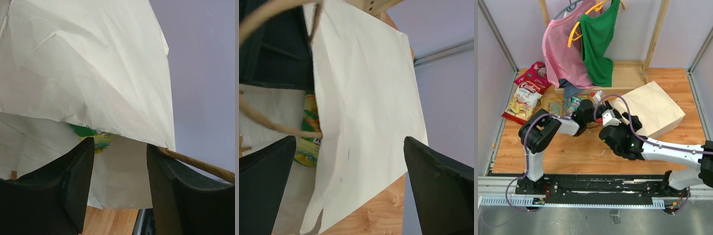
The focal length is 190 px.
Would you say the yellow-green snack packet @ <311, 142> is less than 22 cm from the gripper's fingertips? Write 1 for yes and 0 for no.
1
